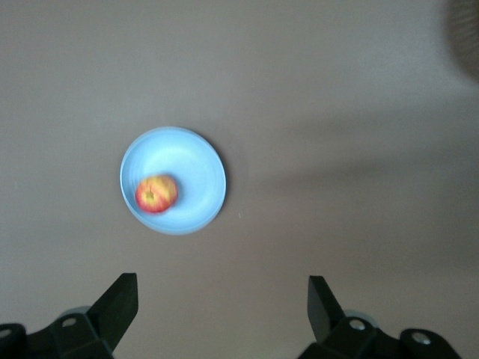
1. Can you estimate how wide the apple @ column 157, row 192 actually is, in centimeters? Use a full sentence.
The physical width of the apple @ column 157, row 192 comes out to 7.3 centimeters.
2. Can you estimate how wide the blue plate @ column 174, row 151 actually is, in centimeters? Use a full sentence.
The physical width of the blue plate @ column 174, row 151 comes out to 20.0 centimeters.
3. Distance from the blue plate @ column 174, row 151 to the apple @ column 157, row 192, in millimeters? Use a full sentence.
Measured point to point, the apple @ column 157, row 192 and the blue plate @ column 174, row 151 are 88 millimeters apart.
